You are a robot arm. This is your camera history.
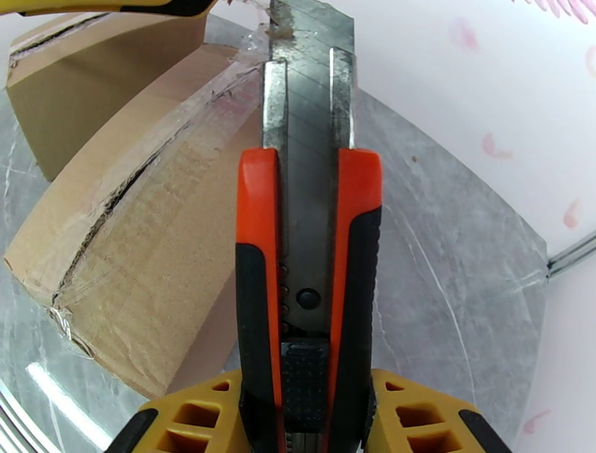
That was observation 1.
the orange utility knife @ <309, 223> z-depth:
2.6 inches.
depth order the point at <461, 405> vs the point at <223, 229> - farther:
The point at <223, 229>.
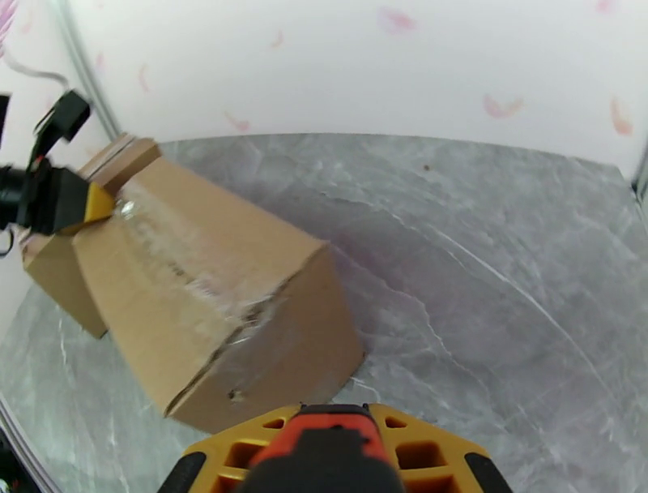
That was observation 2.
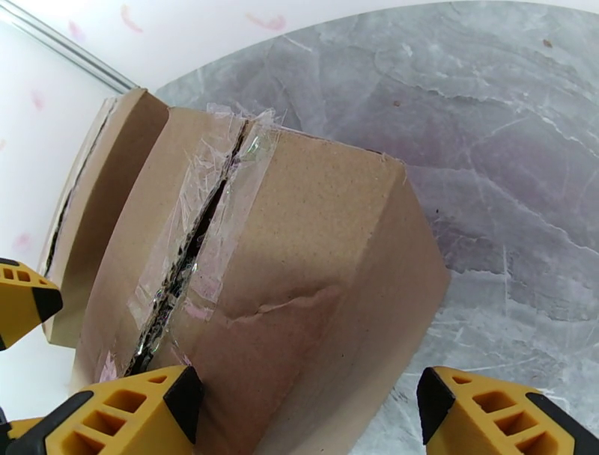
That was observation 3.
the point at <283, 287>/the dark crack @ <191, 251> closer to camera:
The point at <283, 287>.
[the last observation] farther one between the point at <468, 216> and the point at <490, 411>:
The point at <468, 216>.
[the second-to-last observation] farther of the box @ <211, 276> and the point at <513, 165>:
The point at <513, 165>.
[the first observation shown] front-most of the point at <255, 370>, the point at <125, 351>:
The point at <255, 370>.
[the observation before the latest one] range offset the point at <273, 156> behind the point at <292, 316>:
14.8 inches.
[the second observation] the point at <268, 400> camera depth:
8.6 inches.
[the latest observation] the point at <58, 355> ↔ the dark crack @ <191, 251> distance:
26.6 inches.
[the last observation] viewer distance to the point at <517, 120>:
8.3 inches.
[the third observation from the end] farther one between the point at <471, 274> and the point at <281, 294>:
The point at <471, 274>.
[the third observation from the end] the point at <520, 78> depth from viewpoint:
14.0 inches.
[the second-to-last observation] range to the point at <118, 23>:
19.1 inches.
